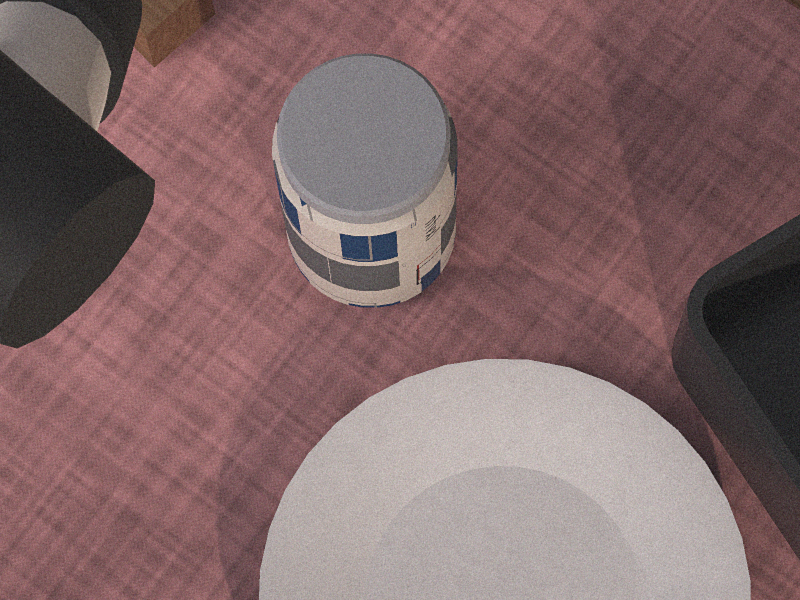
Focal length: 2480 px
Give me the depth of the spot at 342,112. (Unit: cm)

111.8 centimetres

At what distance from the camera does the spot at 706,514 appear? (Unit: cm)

119.1 centimetres

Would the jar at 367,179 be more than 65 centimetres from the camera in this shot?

Yes

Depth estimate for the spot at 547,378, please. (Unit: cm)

121.0 centimetres

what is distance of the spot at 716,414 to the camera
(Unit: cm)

119.5 centimetres

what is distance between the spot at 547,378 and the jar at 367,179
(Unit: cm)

16.1 centimetres

